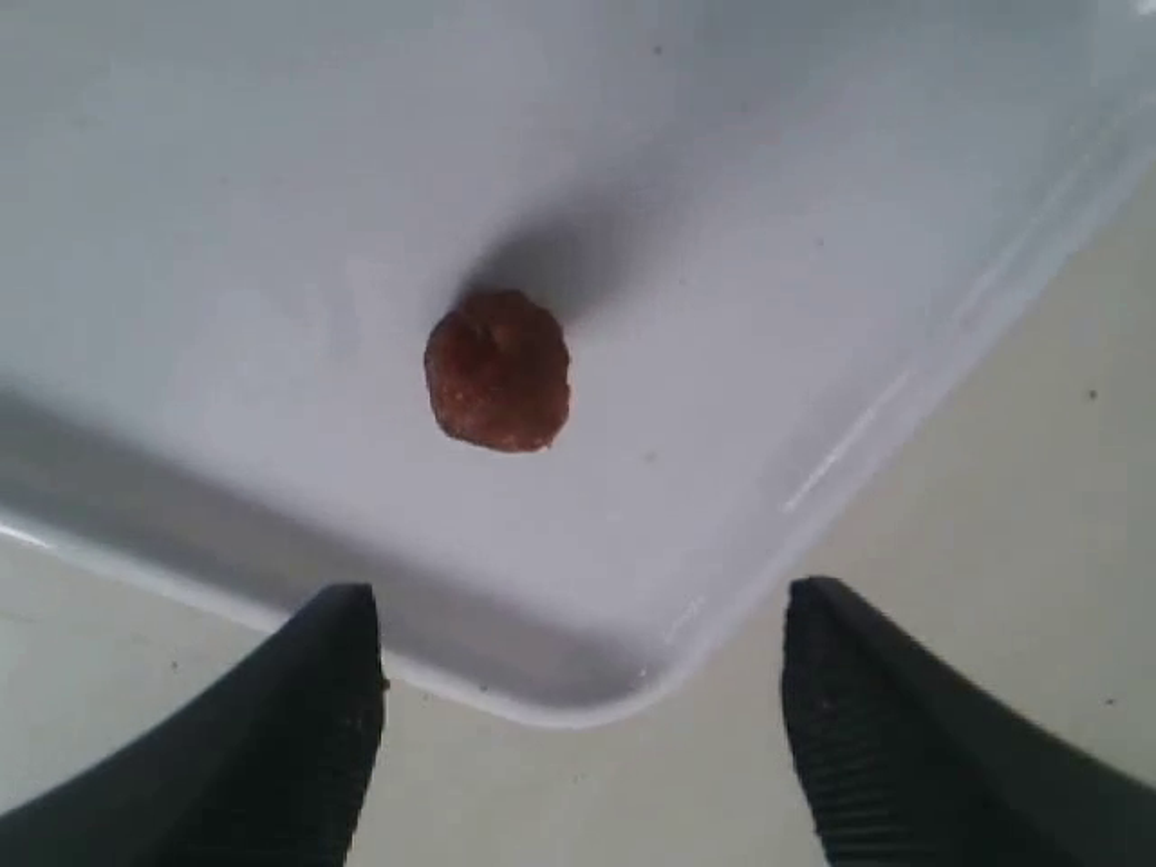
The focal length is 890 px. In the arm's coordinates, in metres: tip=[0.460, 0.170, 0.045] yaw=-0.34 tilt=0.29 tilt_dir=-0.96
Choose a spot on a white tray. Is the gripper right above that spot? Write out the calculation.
White tray: at (781, 208)
Where the gripper would land: (507, 422)
Offset right in the picture ≈ 0.050 m
Offset up in the picture ≈ 0.039 m
Picture right, in the arm's axes = (cos(yaw), sin(yaw)) = (cos(-0.34), sin(-0.34)) = (0.943, -0.333)
Picture up, in the arm's axes = (-sin(yaw), cos(yaw)) = (0.333, 0.943)
Move = offset right × picture right + offset up × picture up = 0.050 × (0.943, -0.333) + 0.039 × (0.333, 0.943) = (0.060, 0.020) m
Target = tip + move = (0.460, 0.170) + (0.060, 0.020) = (0.520, 0.190) m
Distance to move = √(0.060² + 0.020²) = 0.063 m
Lined up (within 0.02 m)? 0.063 ≥ 0.02, so no
